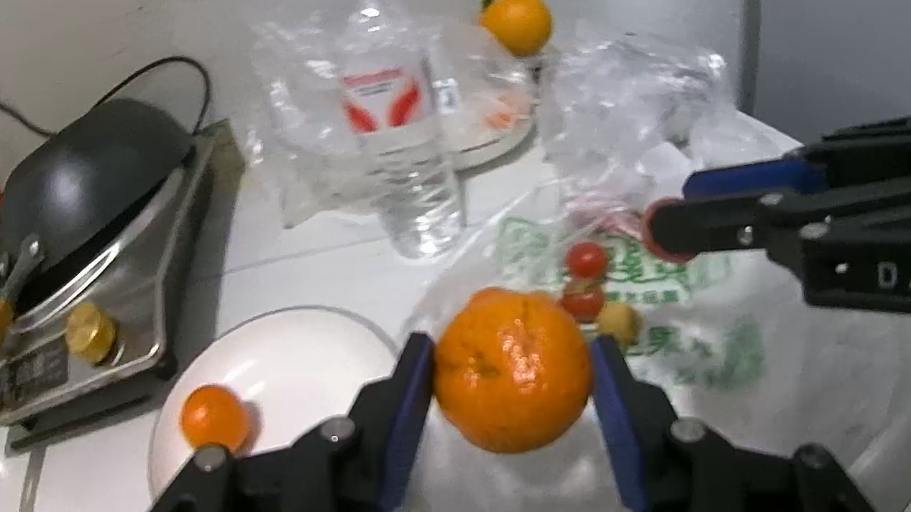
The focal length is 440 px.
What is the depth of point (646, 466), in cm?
7.0
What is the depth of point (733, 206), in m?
0.122
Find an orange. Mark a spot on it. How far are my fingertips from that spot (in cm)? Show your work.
Where the fingertips would meet: pixel (507, 351), depth ≈ 13.1 cm
Orange: pixel (513, 364), depth ≈ 10.2 cm
Ahead = object depth - fingertip depth = 10.2 - 13.1 = -2.9 cm
Right of the fingertips ≈ 0.1 cm
Down from the fingertips ≈ -0.4 cm
Distance = √(ahead² + right² + down²) = √((-2.9)² + 0.1² + (-0.4)²) = 2.9 cm
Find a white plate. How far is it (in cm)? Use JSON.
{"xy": [298, 364], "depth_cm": 25.0}
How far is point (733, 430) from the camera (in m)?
0.192
